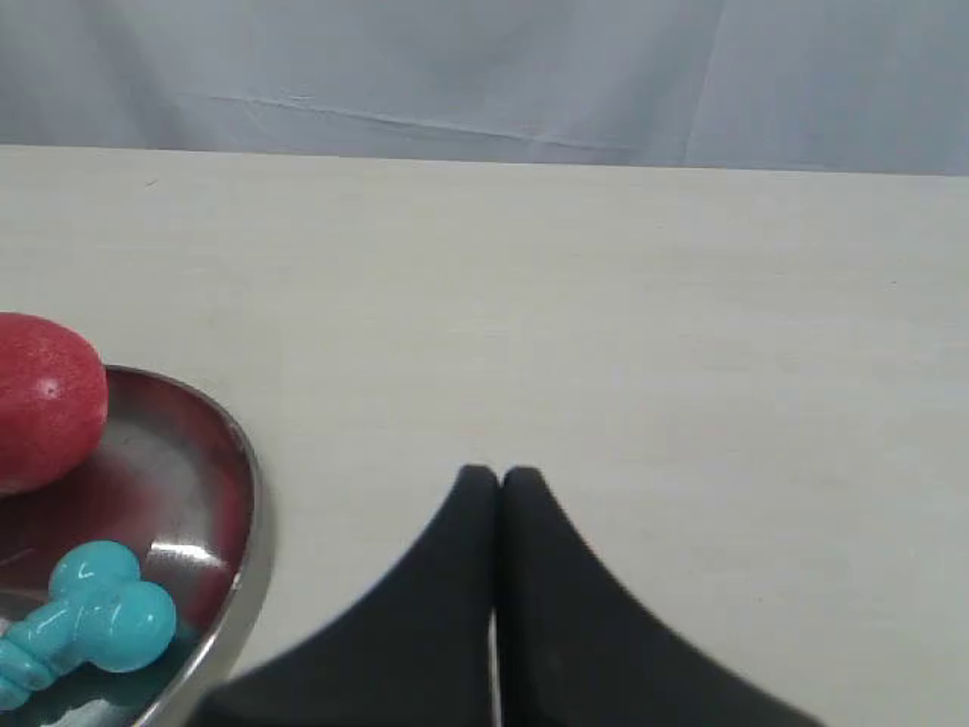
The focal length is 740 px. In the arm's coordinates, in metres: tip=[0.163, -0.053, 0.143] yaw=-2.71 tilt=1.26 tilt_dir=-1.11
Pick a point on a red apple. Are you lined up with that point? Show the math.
Red apple: pixel (46, 402)
Going straight down, the gripper lands: below the picture
Error right in the picture: about -0.195 m
Error up in the picture: about 0.162 m
Picture right, in the arm's axes = (cos(yaw), sin(yaw)) = (cos(-2.71), sin(-2.71)) = (-0.908, -0.418)
Picture up, in the arm's axes = (-sin(yaw), cos(yaw)) = (0.418, -0.908)
Move = error right * picture right + error up * picture up = -0.195 * (-0.908, -0.418) + 0.162 * (0.418, -0.908) = (0.245, -0.066) m
New position = tip + move = (0.163, -0.053) + (0.245, -0.066) = (0.408, -0.119) m
Length of the move = sqrt(0.245^2 + (-0.066)^2) = 0.254 m
Lined up (within 0.02 m)? 0.254 >= 0.02, so no
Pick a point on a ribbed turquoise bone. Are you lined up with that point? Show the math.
Ribbed turquoise bone: pixel (91, 624)
Going straight down, the gripper lands: below the picture
Error right in the picture: about -0.151 m
Error up in the picture: about 0.075 m
Picture right, in the arm's axes = (cos(yaw), sin(yaw)) = (cos(-2.71), sin(-2.71)) = (-0.908, -0.418)
Picture up, in the arm's axes = (-sin(yaw), cos(yaw)) = (0.418, -0.908)
Move = error right * picture right + error up * picture up = -0.151 * (-0.908, -0.418) + 0.075 * (0.418, -0.908) = (0.168, -0.005) m
New position = tip + move = (0.163, -0.053) + (0.168, -0.005) = (0.331, -0.058) m
Length of the move = sqrt(0.168^2 + (-0.005)^2) = 0.168 m
Lined up (within 0.02 m)? 0.168 >= 0.02, so no
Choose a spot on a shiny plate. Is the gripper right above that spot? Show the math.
Shiny plate: pixel (230, 470)
Going straight down, the gripper lands: below the picture
Error right in the picture: about -0.128 m
Error up in the picture: about 0.164 m
Picture right, in the arm's axes = (cos(yaw), sin(yaw)) = (cos(-2.71), sin(-2.71)) = (-0.908, -0.418)
Picture up, in the arm's axes = (-sin(yaw), cos(yaw)) = (0.418, -0.908)
Move = error right * picture right + error up * picture up = -0.128 * (-0.908, -0.418) + 0.164 * (0.418, -0.908) = (0.185, -0.095) m
New position = tip + move = (0.163, -0.053) + (0.185, -0.095) = (0.348, -0.148) m
Length of the move = sqrt(0.185^2 + (-0.095)^2) = 0.208 m
Lined up (within 0.02 m)? 0.208 >= 0.02, so no
